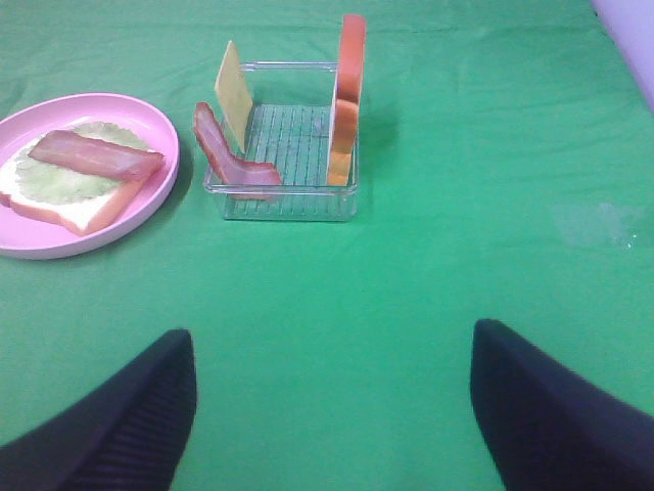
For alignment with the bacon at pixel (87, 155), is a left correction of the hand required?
Yes.
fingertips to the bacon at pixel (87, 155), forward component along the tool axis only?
0.383 m.
